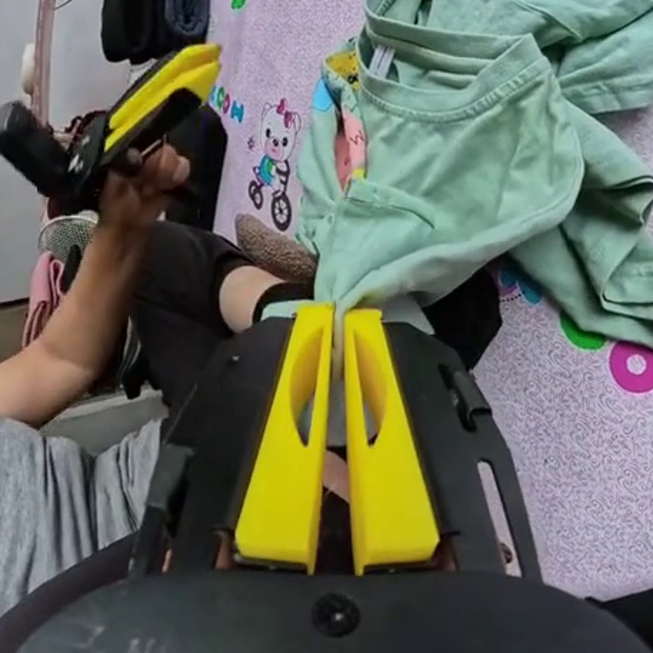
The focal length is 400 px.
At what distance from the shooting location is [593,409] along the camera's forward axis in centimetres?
31.8

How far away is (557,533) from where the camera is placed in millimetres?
357

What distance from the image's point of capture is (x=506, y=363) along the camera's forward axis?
1.259 ft

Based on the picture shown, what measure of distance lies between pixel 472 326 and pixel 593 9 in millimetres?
288

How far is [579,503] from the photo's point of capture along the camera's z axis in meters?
0.338

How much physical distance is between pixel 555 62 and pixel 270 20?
21.38 inches

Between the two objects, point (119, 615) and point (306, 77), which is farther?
point (306, 77)

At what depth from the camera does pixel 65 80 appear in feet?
4.831

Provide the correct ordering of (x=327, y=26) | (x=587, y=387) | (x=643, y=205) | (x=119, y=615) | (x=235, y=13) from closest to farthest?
(x=119, y=615) → (x=643, y=205) → (x=587, y=387) → (x=327, y=26) → (x=235, y=13)

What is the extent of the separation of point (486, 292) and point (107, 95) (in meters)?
2.034

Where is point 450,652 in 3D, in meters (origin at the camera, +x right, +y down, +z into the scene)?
(0.016, 0.043, 0.042)

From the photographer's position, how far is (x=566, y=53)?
238mm

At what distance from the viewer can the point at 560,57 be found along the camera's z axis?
244mm

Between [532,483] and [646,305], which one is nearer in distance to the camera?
[646,305]

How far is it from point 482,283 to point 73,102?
2.082 metres

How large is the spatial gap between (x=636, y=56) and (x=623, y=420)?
0.297 meters

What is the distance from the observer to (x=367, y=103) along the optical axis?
0.361 metres

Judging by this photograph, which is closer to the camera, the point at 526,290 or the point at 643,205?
the point at 643,205

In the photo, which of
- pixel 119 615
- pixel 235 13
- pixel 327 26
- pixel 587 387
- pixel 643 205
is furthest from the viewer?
pixel 235 13

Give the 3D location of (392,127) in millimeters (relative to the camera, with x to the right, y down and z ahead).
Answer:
(59, -178, 334)

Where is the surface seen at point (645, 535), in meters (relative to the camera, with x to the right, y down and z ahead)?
(0.301, 0.202, 0.283)

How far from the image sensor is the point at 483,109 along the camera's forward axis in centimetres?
26.4

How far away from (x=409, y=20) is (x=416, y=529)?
0.415 m
